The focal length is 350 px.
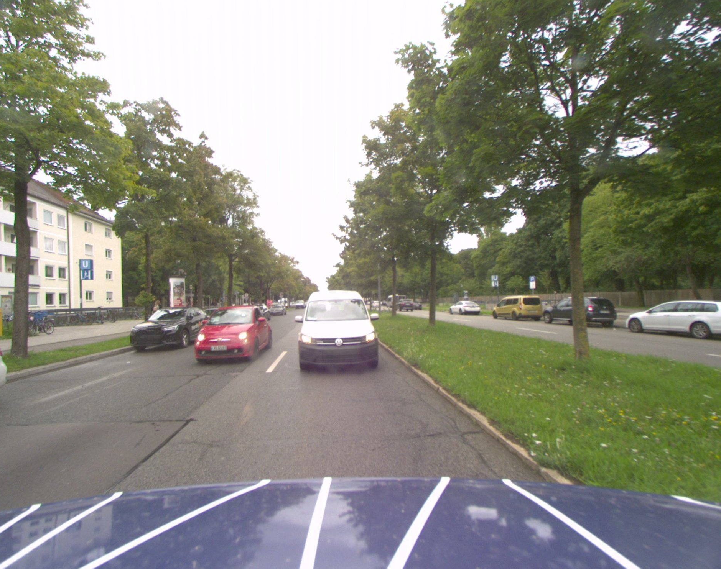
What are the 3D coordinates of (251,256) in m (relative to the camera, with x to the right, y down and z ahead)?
(-8.87, -2.26, 27.49)

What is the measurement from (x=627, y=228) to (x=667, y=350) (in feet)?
42.8

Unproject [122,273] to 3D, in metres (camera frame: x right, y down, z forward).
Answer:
(-34.97, -1.57, 48.16)

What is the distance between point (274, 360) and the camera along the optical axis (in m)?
9.59

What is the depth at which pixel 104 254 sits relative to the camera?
43.9m

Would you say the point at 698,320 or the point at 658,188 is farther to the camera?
the point at 698,320

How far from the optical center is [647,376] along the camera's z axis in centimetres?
638

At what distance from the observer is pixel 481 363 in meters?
7.72

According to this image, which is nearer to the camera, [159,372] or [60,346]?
[159,372]

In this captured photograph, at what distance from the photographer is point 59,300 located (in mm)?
35418

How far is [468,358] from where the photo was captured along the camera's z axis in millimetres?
8353

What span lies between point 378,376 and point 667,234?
877 inches

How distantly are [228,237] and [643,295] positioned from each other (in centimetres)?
3974

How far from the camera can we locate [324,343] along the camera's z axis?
7139mm

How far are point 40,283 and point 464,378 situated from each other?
1727 inches

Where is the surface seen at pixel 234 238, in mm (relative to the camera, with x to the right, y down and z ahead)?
(-9242, -3279, 24708)

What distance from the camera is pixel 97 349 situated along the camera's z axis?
39.5ft

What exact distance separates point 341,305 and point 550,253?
61.1m

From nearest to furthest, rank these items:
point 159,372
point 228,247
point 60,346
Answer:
point 159,372 < point 60,346 < point 228,247

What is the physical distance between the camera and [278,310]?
41.4 meters

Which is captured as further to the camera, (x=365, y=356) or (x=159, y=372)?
(x=159, y=372)

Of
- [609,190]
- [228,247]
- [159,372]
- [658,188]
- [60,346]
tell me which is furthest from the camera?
[228,247]

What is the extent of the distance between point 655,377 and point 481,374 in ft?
9.90
